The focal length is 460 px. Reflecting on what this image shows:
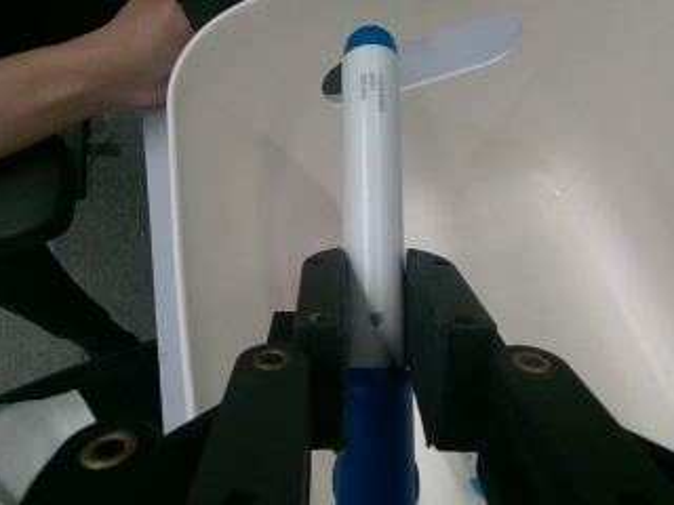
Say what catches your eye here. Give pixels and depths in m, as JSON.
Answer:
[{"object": "blue marker", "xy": [373, 190], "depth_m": 0.113}]

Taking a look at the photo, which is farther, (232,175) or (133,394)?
(133,394)

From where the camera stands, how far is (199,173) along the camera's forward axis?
0.472ft

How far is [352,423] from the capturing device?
9.0 centimetres

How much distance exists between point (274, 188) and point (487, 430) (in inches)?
6.34

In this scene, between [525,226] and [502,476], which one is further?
[525,226]

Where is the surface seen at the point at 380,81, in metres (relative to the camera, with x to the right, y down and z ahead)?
(0.012, -0.048, 0.128)

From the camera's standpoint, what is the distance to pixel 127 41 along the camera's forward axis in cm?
27.1

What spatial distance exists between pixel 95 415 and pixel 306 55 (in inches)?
12.99

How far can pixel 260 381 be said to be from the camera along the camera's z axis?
6.5 centimetres

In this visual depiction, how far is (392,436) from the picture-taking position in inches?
3.51

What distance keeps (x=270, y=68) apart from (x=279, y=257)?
0.267ft

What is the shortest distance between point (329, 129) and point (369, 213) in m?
0.116

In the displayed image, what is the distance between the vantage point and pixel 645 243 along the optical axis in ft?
0.719

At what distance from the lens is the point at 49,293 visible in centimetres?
40.8

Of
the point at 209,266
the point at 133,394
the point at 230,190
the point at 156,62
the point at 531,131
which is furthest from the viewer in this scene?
the point at 133,394

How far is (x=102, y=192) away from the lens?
3.899 ft

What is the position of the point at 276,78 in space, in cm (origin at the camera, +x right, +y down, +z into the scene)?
(-2.3, -6.8, 17.8)
